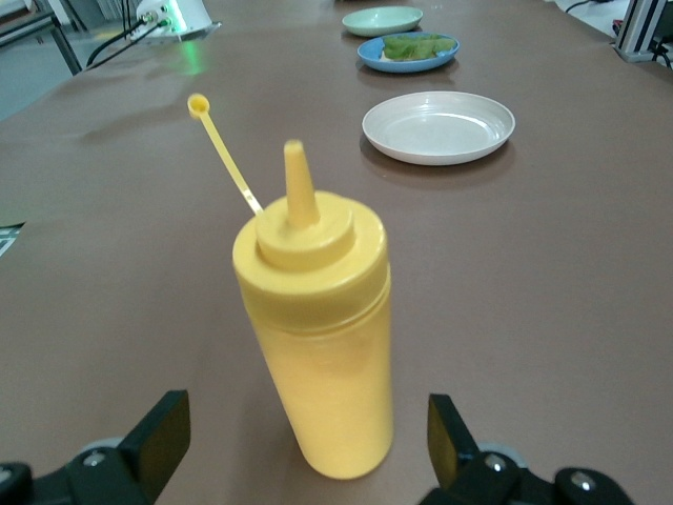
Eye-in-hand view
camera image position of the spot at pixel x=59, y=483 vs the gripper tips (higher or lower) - lower
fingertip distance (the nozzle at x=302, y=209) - 3.1 inches
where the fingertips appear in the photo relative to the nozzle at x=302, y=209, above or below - below
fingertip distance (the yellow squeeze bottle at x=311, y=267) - 2.4 inches
